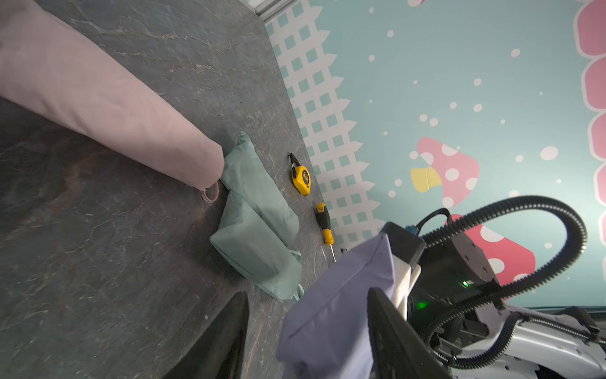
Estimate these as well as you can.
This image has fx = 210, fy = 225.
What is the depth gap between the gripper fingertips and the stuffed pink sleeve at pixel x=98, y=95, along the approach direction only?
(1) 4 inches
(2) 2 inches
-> 1
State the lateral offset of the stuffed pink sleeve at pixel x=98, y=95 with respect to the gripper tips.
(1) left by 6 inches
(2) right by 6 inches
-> 1
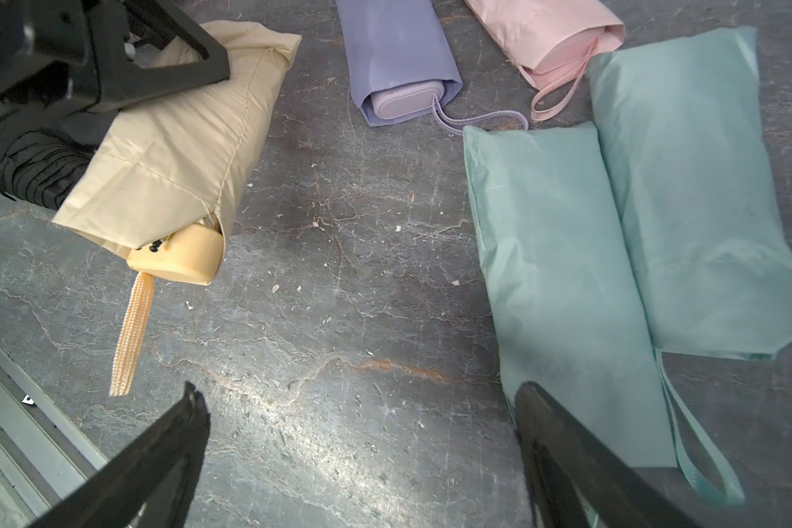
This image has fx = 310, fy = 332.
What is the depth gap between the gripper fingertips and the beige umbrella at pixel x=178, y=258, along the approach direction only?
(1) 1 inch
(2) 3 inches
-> 2
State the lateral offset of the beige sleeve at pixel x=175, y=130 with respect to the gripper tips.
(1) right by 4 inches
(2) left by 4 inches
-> 2
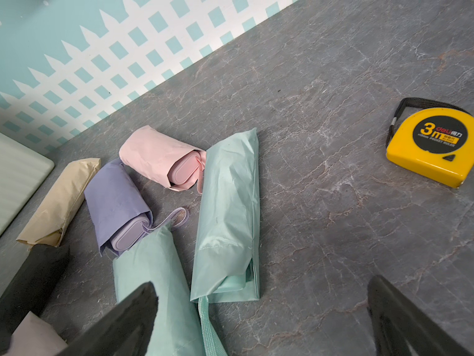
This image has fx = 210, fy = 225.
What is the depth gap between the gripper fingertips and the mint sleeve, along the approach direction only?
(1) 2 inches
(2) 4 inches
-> 2
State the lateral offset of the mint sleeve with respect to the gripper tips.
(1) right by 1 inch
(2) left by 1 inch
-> 2
